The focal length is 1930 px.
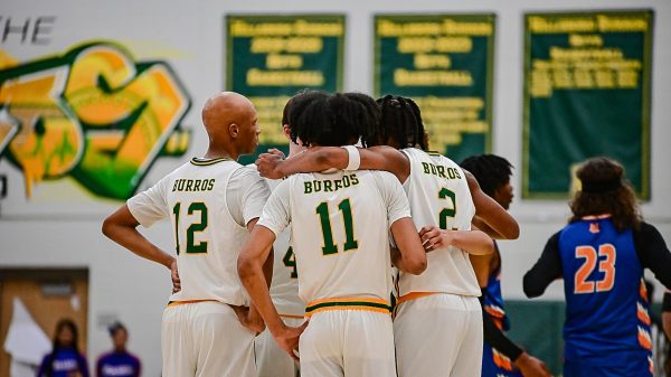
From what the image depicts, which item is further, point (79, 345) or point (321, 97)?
point (79, 345)

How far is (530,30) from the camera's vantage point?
78.8ft

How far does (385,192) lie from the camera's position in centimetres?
824

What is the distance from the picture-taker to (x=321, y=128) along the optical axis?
8337 millimetres

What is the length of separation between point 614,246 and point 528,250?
41.5ft

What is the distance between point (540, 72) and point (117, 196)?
5.68 m

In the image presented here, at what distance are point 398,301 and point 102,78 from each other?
669 inches

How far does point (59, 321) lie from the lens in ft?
83.7

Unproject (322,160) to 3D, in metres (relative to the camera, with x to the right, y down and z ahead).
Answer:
(-0.05, -0.12, 8.15)

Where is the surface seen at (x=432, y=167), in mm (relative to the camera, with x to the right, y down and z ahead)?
(436, -96, 8709)

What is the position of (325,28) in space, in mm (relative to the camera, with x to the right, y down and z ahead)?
(-121, -2036, 24575)

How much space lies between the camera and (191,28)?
2512cm

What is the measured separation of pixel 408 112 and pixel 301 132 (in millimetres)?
745

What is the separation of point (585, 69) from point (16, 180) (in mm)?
7578

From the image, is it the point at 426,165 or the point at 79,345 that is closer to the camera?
the point at 426,165

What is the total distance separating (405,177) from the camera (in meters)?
8.65

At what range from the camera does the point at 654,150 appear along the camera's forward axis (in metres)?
23.7

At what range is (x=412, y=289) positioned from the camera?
849cm

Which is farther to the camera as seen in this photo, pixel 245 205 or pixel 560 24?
pixel 560 24

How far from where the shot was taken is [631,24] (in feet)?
77.7

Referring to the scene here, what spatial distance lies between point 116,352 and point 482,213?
15.9 m
